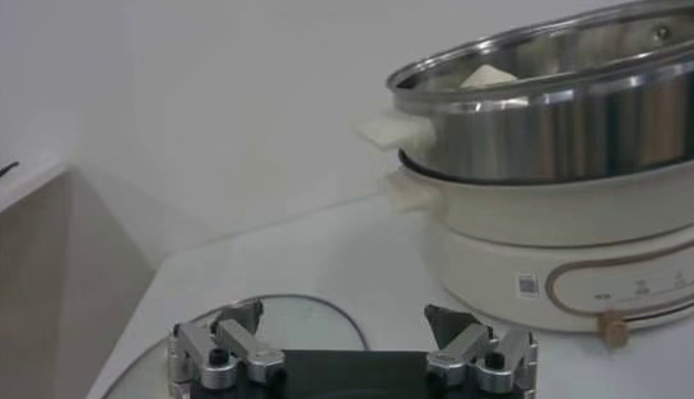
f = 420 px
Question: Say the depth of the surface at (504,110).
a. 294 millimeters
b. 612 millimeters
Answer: a

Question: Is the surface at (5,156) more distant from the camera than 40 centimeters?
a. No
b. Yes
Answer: b

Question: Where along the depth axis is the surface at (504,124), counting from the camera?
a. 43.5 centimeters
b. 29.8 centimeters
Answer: b

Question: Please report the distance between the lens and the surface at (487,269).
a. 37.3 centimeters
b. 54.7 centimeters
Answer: a

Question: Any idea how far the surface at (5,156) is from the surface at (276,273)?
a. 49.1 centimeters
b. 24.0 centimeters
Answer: a

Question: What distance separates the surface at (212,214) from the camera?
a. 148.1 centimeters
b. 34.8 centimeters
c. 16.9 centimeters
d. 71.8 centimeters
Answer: d

